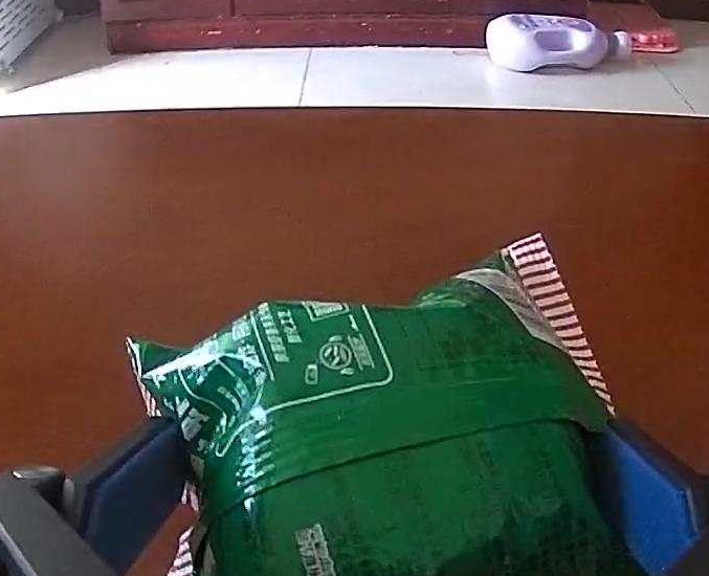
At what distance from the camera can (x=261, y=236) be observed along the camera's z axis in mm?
312

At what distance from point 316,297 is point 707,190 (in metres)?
0.188

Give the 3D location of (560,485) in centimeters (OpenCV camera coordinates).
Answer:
(3.3, 3.2, 12.2)

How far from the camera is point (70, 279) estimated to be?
29.2 centimetres

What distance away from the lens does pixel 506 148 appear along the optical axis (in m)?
0.366

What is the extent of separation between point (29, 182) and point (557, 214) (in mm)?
246

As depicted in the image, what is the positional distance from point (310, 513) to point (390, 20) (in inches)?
70.35

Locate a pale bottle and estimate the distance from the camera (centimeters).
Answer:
[551, 45], 161.9 centimeters

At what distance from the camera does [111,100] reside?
5.273 feet

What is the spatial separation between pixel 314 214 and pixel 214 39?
5.365 feet

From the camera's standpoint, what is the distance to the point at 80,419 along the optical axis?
0.763ft

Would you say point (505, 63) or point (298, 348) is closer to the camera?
point (298, 348)

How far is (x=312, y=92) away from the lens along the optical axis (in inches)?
62.87

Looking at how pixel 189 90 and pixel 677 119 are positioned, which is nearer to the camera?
pixel 677 119

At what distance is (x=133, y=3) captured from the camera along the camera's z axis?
1772mm

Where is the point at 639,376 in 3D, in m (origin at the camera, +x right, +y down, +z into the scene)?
(0.091, 0.029, 0.240)

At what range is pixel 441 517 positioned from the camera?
0.387 feet

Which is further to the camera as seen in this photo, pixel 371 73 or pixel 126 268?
pixel 371 73
